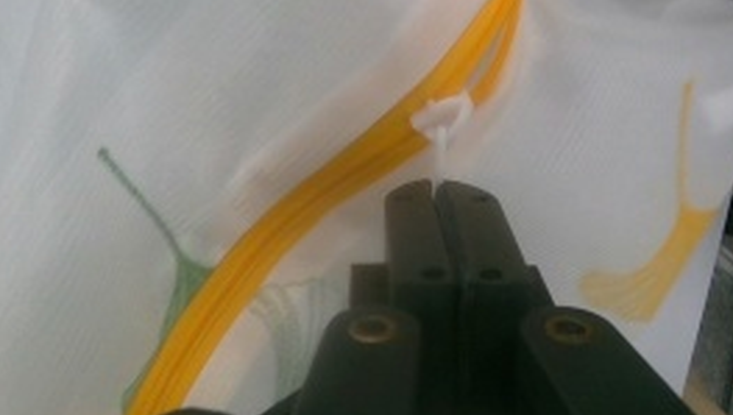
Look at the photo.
i need the depth for point [675, 135]
(in inches)
Answer: 8.0 inches.
i need the depth for the orange zip @ [346, 182]
(in inches)
Answer: 5.5 inches.
i need the depth for point [383, 157]
(in inches)
Answer: 5.6 inches.
i need the depth for point [452, 405]
(in inches)
Answer: 3.2 inches.
i need the depth for point [650, 123]
(in inches)
Answer: 7.8 inches.
i need the depth for point [79, 402]
(in inches)
Answer: 4.0 inches.
Judging from the image, how far is the orange zip @ [346, 182] from point [229, 369] in inches?
Answer: 1.9 inches.
What's the depth to point [229, 369] in inches?
Answer: 4.9 inches.
